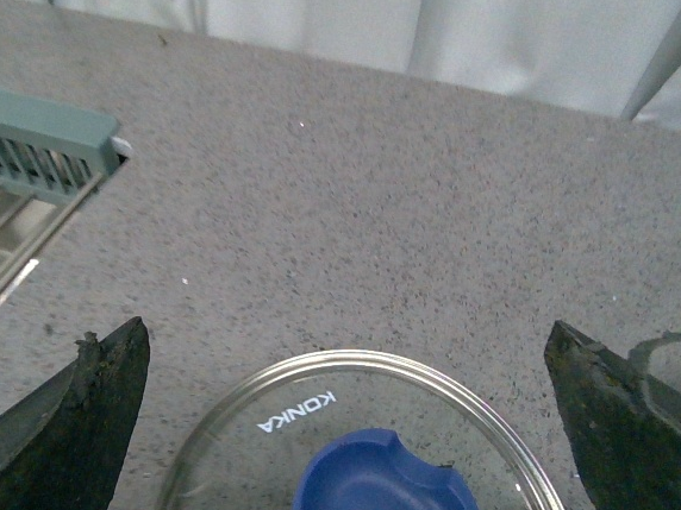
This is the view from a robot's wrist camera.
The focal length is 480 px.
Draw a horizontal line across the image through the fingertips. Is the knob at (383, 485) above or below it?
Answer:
The knob at (383, 485) appears below the fingertips in the image.
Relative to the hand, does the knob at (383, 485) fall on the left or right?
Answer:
Should be right.
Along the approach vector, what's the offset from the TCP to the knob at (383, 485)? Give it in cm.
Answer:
Around 1.2 centimetres forward.
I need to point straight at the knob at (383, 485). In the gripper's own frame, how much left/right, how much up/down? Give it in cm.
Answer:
Aligning the claw with the knob at (383, 485) in the end effector's frame takes 1.6 centimetres right and 7.1 centimetres down.
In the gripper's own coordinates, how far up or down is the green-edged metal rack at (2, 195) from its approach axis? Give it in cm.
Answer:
In gripper coordinates, the vertical correction needed to align with the green-edged metal rack at (2, 195) is 9.1 centimetres down.
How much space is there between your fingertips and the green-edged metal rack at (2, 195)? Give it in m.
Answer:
The fingertips are 0.395 metres from the green-edged metal rack at (2, 195).
